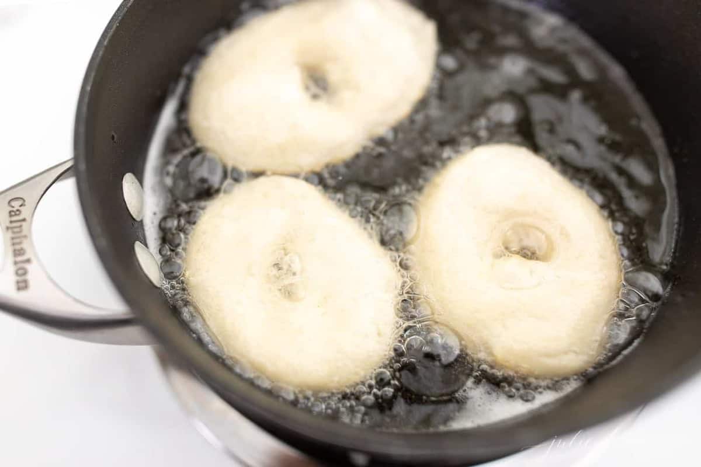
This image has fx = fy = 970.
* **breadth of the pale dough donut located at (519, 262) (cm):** 9
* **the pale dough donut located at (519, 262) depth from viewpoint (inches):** 13
